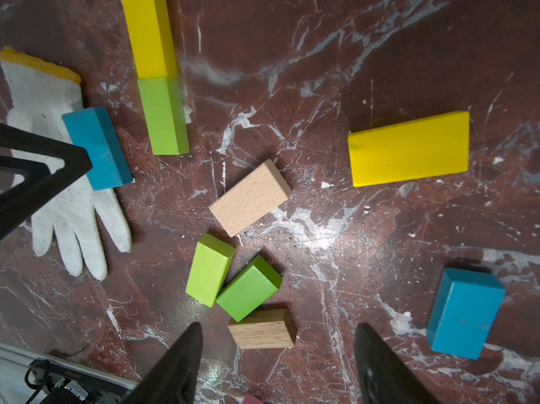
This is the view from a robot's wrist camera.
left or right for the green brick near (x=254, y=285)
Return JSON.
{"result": "left"}
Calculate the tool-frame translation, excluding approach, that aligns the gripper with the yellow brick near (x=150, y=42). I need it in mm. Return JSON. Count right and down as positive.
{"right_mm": -85, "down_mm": -107}
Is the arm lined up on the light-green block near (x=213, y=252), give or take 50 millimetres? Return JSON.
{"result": false}
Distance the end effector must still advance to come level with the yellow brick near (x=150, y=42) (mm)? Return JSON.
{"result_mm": 114}
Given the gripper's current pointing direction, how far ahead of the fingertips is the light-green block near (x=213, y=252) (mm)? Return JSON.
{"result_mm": 91}
